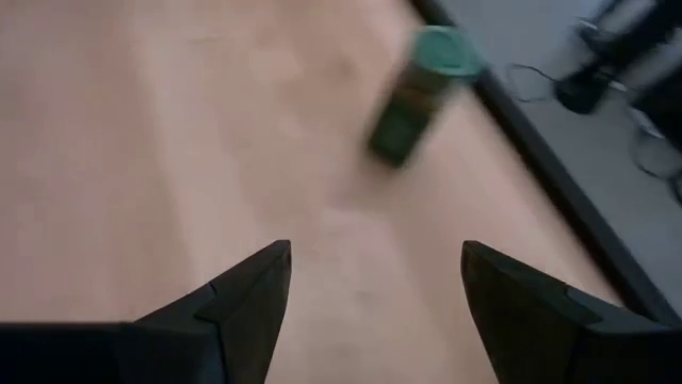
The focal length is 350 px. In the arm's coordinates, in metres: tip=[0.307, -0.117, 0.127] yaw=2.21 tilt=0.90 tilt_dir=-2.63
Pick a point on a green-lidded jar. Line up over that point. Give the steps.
Green-lidded jar: pixel (419, 96)
Going straight down, the gripper lands at: (325, 326)
Offset right in the picture ~ 0.047 m
Offset up in the picture ~ 0.129 m
Picture right, in the arm's axes = (cos(yaw), sin(yaw)) = (cos(2.21), sin(2.21)) = (-0.597, 0.803)
Picture up, in the arm's axes = (-sin(yaw), cos(yaw)) = (-0.803, -0.597)
Move = offset right * picture right + offset up * picture up = 0.047 * (-0.597, 0.803) + 0.129 * (-0.803, -0.597) = (-0.132, -0.039) m
New position = tip + move = (0.307, -0.117) + (-0.132, -0.039) = (0.175, -0.156) m
Distance to move = sqrt((-0.132)**2 + (-0.039)**2) = 0.138 m
Lined up already (within 0.02 m)? 0.138 >= 0.02, so no
